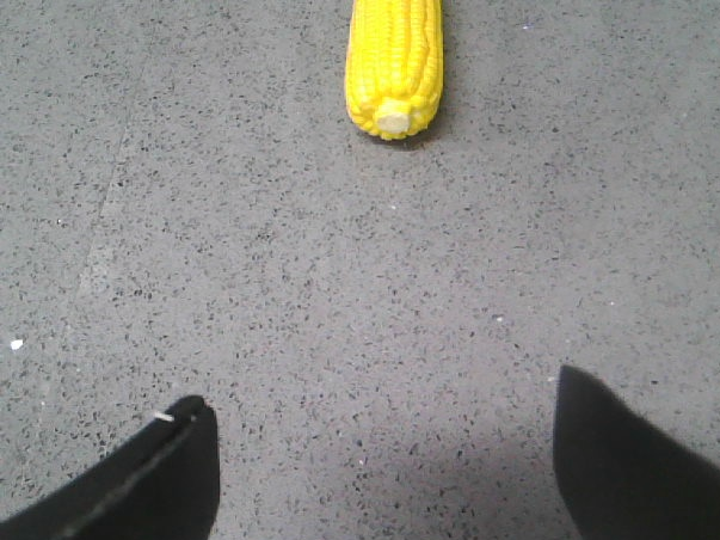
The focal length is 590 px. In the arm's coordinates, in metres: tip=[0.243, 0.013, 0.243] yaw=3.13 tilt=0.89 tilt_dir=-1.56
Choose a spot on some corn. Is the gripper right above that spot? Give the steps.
Corn: at (394, 65)
Spot straight below the gripper: (401, 526)
Error right in the picture ≈ 0.004 m
Error up in the picture ≈ 0.202 m
Picture right, in the arm's axes = (cos(yaw), sin(yaw)) = (cos(3.13), sin(3.13)) = (-1.000, 0.012)
Picture up, in the arm's axes = (-sin(yaw), cos(yaw)) = (-0.012, -1.000)
Move = error right × picture right + error up × picture up = 0.004 × (-1.000, 0.012) + 0.202 × (-0.012, -1.000) = (-0.006, -0.202) m
Target = tip + move = (0.243, 0.013) + (-0.006, -0.202) = (0.237, -0.189) m
Distance to move = √((-0.006)² + (-0.202)²) = 0.202 m
Lined up (within 0.02 m)? 0.202 ≥ 0.02, so no
